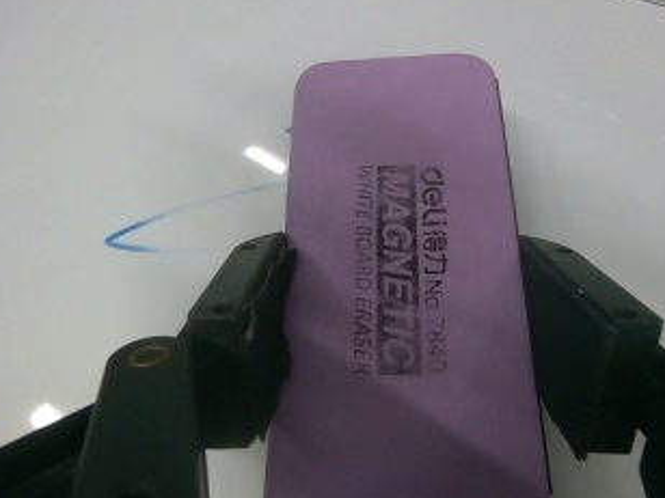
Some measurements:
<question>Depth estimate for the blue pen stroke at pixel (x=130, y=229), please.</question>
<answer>14.2 cm</answer>
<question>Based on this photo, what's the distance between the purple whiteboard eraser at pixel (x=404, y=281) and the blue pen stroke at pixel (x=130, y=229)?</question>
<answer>9.4 cm</answer>
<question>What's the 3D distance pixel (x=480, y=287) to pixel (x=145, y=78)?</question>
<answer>13.9 cm</answer>
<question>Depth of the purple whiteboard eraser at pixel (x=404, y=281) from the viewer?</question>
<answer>8.5 cm</answer>
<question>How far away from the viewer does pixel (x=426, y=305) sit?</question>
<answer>8.4 cm</answer>
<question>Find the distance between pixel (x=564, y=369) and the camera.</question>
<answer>7.3 cm</answer>
